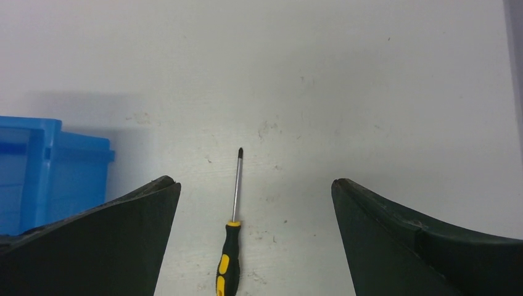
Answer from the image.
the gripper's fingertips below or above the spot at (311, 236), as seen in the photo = above
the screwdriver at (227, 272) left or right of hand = left
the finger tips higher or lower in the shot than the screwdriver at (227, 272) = higher
